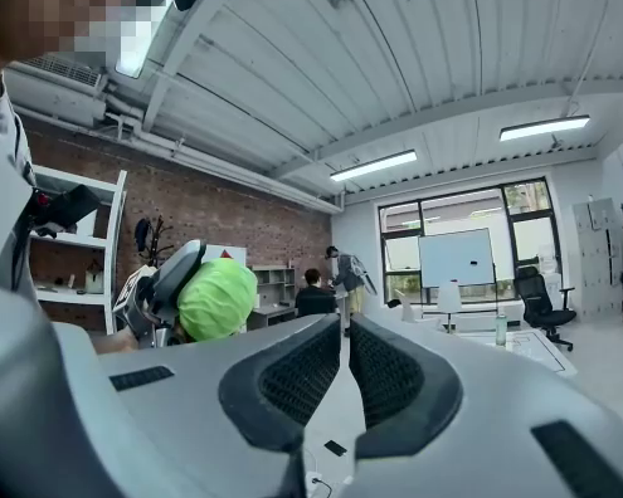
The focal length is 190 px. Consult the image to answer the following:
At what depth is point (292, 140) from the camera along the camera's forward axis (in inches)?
87.21

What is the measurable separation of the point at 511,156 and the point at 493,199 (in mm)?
892

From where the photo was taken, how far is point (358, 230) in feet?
13.65

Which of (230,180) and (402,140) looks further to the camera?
(230,180)

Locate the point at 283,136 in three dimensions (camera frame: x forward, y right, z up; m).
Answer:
(2.138, -0.383, 1.394)

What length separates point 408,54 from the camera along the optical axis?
0.90 meters

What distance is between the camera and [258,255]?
297.1 cm

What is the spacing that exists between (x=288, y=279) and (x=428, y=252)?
2.42m

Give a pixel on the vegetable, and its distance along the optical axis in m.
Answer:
(214, 298), 0.183 m

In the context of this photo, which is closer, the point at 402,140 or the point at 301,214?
the point at 402,140

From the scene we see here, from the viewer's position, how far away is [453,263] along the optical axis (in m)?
2.56

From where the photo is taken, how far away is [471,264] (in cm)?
237.5

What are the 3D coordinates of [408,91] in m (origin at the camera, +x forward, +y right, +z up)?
(1.268, 0.878, 1.482)

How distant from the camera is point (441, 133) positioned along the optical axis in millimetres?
1791

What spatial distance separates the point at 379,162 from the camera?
6.718ft

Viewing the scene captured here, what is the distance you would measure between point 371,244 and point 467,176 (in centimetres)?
235.0

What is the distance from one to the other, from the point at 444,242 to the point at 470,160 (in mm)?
1497

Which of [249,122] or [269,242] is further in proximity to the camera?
[269,242]
